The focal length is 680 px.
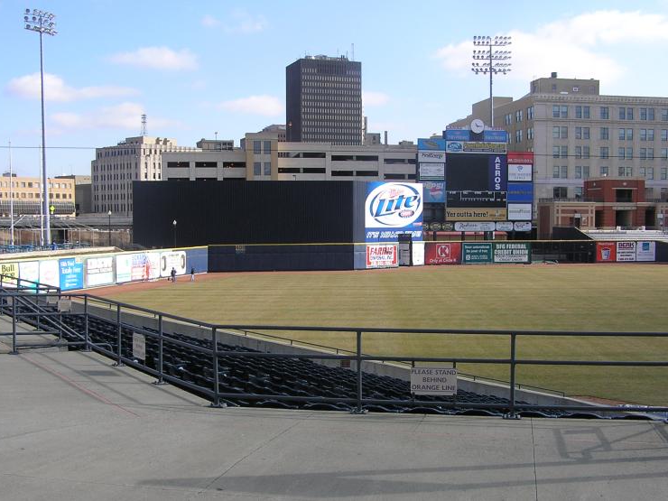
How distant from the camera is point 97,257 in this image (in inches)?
1666

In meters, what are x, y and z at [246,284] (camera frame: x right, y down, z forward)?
(-5.91, 2.33, 46.41)

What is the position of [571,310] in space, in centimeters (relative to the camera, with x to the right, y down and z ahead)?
(1093, 278, 3104)

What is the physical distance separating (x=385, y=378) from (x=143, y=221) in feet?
172

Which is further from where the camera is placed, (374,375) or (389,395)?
(374,375)

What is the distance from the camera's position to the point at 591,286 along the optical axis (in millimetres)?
43170

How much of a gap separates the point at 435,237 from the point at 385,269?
421 inches

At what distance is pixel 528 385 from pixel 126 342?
9649 mm

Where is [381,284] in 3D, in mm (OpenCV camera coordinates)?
(3208, 2318, 45966)

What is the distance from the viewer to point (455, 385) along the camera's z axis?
25.3ft

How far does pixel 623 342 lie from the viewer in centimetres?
2178

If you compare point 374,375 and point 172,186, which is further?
point 172,186

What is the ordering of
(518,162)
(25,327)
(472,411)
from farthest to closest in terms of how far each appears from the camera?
(518,162), (25,327), (472,411)

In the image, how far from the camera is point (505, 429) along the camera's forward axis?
7238 mm

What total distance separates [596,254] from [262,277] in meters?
36.0

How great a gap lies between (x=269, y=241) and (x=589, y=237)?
39.9 metres

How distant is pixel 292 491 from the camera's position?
5.51 m

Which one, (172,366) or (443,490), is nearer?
(443,490)

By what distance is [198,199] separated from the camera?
6210 cm

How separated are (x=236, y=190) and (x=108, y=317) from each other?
3682 centimetres

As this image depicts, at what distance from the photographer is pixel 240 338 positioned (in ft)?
72.1

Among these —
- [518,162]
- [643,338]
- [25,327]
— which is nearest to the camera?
[25,327]

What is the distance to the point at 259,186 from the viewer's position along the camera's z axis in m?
62.3
